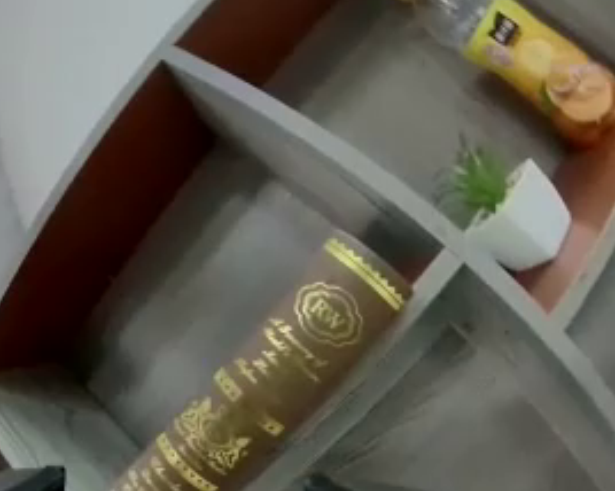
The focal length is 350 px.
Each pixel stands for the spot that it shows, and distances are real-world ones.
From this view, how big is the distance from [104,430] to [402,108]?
0.420 meters

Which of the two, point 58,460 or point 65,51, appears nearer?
point 58,460

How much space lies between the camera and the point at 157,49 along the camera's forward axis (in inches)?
8.25

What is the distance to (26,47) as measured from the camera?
77.3 cm

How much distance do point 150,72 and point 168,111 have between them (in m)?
0.042

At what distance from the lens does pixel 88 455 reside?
0.725ft

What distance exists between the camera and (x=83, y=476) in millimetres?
199

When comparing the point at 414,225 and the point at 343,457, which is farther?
the point at 343,457

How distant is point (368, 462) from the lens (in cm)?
29.2

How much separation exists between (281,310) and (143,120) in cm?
17.4

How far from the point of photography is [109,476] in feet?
0.722

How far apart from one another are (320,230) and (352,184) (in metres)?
0.121

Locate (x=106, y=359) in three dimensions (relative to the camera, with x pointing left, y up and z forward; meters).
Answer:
(0.205, -0.117, 0.305)

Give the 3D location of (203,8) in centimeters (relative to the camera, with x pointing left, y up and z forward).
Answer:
(5.8, 16.3, 21.3)

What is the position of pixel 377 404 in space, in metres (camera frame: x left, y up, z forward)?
(-0.068, -0.137, 0.299)

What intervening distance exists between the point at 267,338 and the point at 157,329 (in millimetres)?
206

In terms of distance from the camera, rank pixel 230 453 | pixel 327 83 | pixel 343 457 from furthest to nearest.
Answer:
pixel 327 83 → pixel 343 457 → pixel 230 453

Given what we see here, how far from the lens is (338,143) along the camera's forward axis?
0.191m

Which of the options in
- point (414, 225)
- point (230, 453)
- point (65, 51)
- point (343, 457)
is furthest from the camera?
point (65, 51)

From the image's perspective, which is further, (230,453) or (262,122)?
(262,122)

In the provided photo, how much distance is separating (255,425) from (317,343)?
47 millimetres

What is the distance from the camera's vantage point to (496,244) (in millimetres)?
234

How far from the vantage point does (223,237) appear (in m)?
0.323
